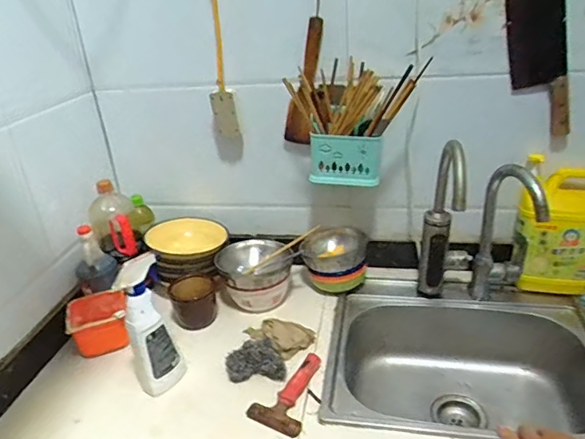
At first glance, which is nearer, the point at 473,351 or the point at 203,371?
the point at 203,371

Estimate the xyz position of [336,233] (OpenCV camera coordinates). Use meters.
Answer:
(0.105, 0.034, 1.145)

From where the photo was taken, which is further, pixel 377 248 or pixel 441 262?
pixel 377 248

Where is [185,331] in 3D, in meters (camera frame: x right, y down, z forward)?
(-0.230, 0.242, 1.028)

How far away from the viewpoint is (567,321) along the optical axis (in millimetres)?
991

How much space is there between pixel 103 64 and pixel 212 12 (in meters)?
0.305

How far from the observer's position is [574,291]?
3.388 feet

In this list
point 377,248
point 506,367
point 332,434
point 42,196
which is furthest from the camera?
point 377,248

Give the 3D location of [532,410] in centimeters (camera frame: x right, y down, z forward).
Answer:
(51.6, 41.1, 102.6)

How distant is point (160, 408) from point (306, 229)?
0.551 m

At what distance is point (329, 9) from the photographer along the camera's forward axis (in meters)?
0.959

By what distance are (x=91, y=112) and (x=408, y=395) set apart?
0.985 m

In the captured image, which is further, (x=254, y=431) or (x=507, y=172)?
(x=507, y=172)

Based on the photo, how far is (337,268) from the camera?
3.470 ft

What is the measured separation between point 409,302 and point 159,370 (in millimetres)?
554

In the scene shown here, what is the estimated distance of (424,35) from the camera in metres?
0.964

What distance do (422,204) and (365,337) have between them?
0.342 metres

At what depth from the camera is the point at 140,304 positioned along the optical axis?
0.807 metres

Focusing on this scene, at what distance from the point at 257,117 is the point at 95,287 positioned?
0.519 meters

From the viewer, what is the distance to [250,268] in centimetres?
109.5

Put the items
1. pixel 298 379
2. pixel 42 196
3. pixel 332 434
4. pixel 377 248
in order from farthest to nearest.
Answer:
pixel 377 248 → pixel 42 196 → pixel 298 379 → pixel 332 434

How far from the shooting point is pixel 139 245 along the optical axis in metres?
1.146

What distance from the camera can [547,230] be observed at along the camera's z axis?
3.276 ft
